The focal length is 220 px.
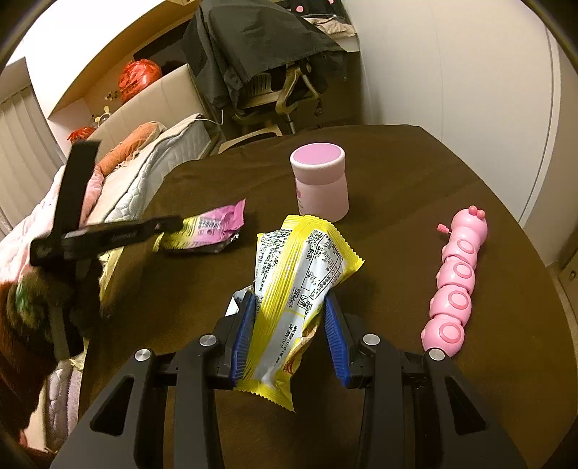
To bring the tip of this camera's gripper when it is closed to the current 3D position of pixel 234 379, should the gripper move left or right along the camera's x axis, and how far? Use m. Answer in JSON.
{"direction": "left", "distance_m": 0.020}

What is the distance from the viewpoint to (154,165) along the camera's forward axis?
2.077 feet

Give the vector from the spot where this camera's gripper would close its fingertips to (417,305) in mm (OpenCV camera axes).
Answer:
(96, 11, 15)

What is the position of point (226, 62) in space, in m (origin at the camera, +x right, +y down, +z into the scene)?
(-0.272, -0.772, 0.702)

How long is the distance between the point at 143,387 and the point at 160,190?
0.411 metres

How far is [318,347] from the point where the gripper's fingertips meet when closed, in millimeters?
43

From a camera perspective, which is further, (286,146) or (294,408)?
(286,146)

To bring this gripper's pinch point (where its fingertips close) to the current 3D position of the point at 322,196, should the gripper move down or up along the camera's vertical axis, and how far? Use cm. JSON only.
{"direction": "up", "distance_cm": 7.8}

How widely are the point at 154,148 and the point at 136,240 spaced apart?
0.703 m

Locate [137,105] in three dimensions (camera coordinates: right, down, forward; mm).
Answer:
(-944, -846, 946)

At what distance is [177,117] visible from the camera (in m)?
1.045

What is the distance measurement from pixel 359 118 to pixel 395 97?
0.731m

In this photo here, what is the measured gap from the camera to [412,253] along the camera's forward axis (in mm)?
176

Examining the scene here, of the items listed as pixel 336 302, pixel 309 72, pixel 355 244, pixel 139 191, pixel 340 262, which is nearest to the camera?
pixel 336 302

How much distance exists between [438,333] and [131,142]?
1.331 m

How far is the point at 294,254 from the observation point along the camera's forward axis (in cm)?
11.3

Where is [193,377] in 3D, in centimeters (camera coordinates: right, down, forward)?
(-2.9, 4.1, 5.5)

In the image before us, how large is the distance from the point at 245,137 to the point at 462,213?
1.069m

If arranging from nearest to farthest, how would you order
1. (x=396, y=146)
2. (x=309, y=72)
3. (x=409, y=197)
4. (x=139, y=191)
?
(x=409, y=197) → (x=396, y=146) → (x=139, y=191) → (x=309, y=72)

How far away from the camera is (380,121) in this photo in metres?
1.049

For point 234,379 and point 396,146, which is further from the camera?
point 396,146

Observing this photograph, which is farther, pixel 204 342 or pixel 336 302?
pixel 336 302

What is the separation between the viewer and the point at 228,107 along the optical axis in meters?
0.936

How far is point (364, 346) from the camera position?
7.1cm

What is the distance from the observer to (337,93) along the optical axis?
1323 millimetres

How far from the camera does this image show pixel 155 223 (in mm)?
190

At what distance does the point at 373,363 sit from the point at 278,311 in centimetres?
5.6
